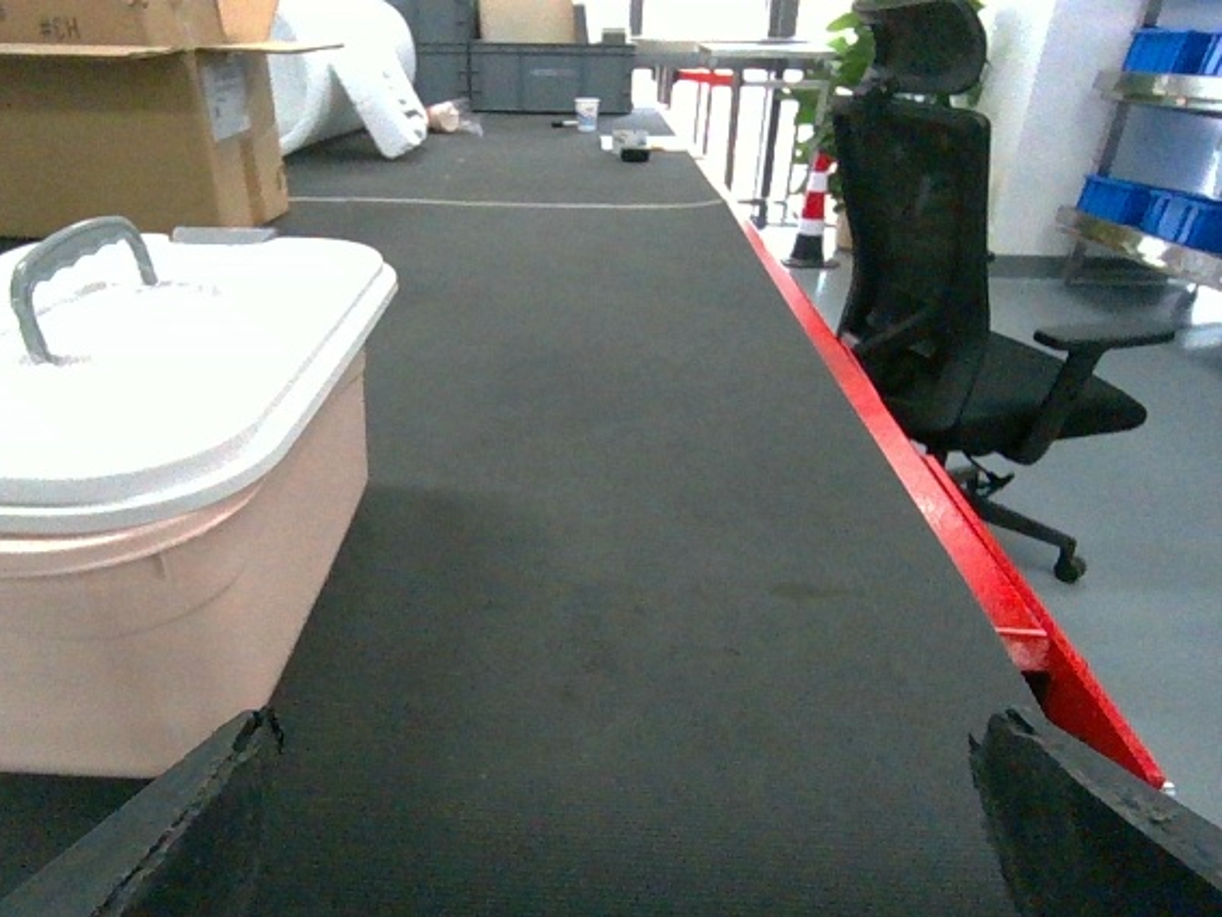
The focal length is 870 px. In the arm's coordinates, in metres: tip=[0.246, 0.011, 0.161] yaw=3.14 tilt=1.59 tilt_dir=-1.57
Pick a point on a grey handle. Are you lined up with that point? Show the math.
Grey handle: at (76, 243)
Spot straight below the gripper: below the image
Gap right in the image: about -0.232 m
Gap up in the image: about 0.337 m
Image right, in the arm's axes = (cos(yaw), sin(yaw)) = (cos(3.14), sin(3.14)) = (-1.000, 0.002)
Image up, in the arm's axes = (-sin(yaw), cos(yaw)) = (-0.002, -1.000)
Move = gap right * image right + gap up * image up = -0.232 * (-1.000, 0.002) + 0.337 * (-0.002, -1.000) = (0.231, -0.337) m
New position = tip + move = (0.246, 0.011) + (0.231, -0.337) = (0.477, -0.326) m
Length of the move = sqrt(0.231^2 + (-0.337)^2) = 0.409 m
Lined up (within 0.02 m)? 0.409 >= 0.02, so no
